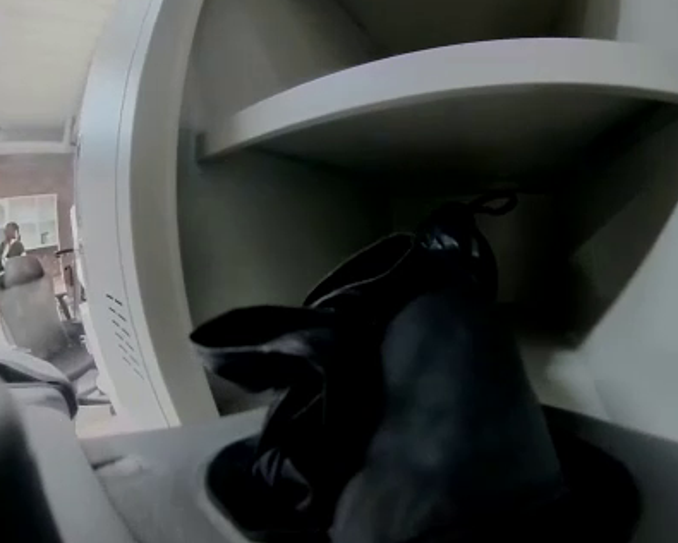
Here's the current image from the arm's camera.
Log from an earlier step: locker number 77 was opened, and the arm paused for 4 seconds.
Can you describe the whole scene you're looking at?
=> I'm looking into a pale locker or cabinet with a shelf across it and a dark, bag-like item with a small loop on top in the lower compartment. Off to the left, past a pale panel with slotted vents, there is a brighter room with an office chair and a person in the background.
Can you tell how far the surface at x=527, y=255 is from the camera (inches)? No need to be exact. Don't use digits.
=> Thirteen inches
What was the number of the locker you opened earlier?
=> It was locker number 77.
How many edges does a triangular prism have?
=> Nine edges
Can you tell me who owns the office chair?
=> No, I can't tell who owns the chair from a photo.
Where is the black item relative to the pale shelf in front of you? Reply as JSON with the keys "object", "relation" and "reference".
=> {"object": "black item", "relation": "under", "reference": "pale shelf"}
